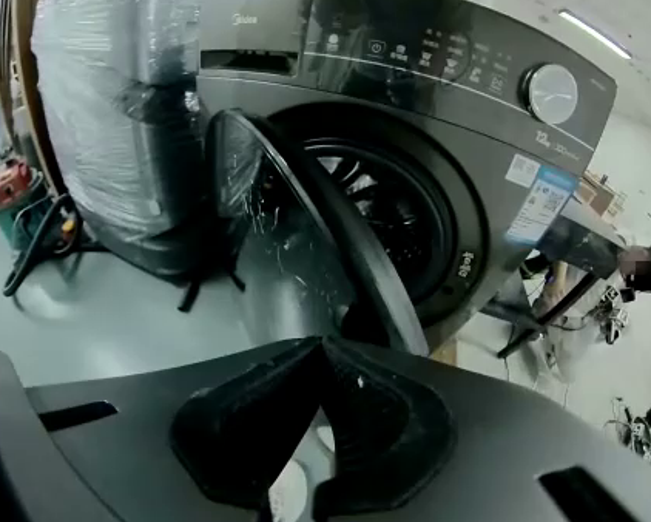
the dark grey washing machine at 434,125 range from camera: 8.7 in.
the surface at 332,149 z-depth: 10.9 in.
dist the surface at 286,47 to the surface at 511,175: 12.4 in.
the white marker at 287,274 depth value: No white marker in view.
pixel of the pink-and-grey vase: Not visible.
